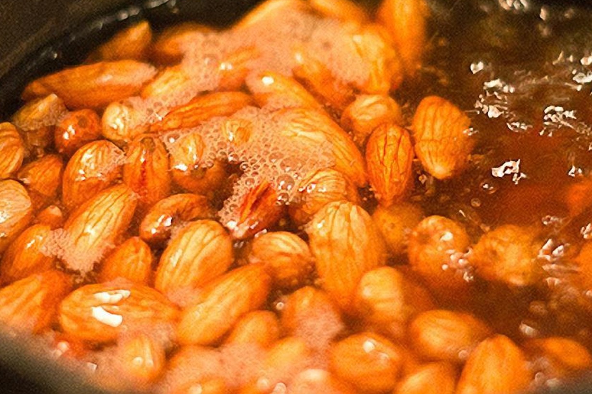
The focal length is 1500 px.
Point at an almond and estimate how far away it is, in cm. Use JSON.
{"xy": [94, 82], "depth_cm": 26.7}
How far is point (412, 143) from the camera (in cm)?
25.6
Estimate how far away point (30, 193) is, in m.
0.251
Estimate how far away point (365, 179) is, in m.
0.251
